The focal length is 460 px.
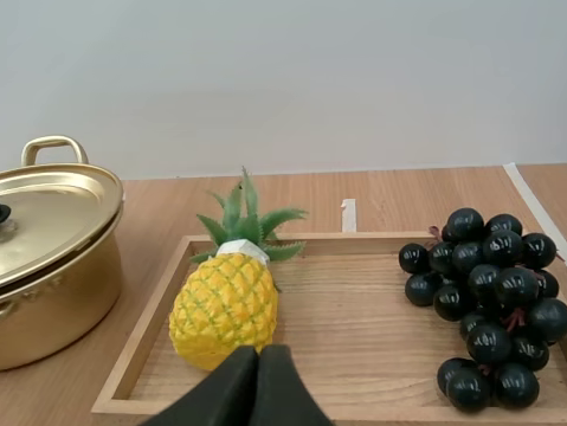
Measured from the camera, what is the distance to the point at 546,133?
44.4 centimetres

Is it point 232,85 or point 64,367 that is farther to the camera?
point 232,85

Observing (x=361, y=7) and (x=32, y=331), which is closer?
(x=32, y=331)

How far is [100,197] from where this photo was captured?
33.5 cm

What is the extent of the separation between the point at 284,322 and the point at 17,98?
385mm

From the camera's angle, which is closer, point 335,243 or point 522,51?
point 335,243

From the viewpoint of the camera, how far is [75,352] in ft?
1.006

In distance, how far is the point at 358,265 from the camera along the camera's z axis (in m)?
0.338

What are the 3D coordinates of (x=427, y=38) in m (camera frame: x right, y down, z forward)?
(0.130, -0.157, 0.413)

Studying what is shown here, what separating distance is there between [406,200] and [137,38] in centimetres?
29.3

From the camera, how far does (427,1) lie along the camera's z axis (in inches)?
15.66

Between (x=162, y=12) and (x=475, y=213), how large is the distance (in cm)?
32.8

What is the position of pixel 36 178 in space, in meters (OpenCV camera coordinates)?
(-0.194, -0.027, 0.373)

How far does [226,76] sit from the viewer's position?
45.4 cm

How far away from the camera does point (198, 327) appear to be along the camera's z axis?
234 millimetres

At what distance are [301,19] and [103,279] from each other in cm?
27.7

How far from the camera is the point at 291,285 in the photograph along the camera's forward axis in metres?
0.326

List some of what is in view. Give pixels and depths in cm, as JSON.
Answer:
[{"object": "grapes", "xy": [489, 303], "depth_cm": 23.3}]
